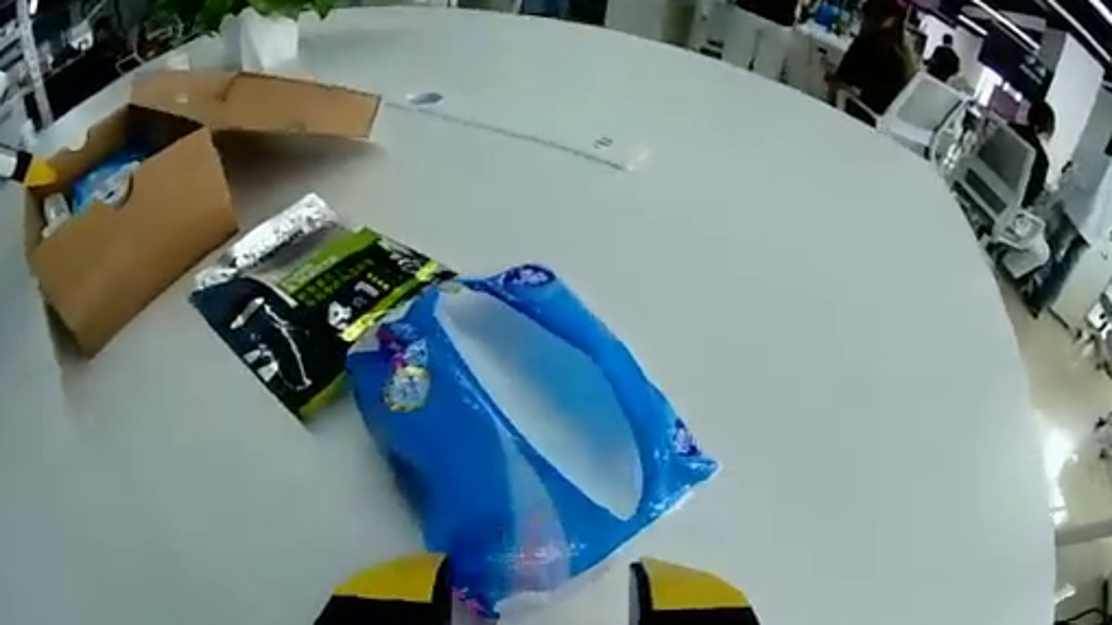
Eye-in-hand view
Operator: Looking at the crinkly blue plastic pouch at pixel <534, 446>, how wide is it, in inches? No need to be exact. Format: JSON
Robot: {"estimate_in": 4}
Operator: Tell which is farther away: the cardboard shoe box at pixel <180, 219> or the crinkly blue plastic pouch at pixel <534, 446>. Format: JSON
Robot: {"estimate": "cardboard shoe box"}
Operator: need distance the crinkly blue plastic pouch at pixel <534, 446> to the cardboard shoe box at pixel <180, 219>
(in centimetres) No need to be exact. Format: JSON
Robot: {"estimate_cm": 28}
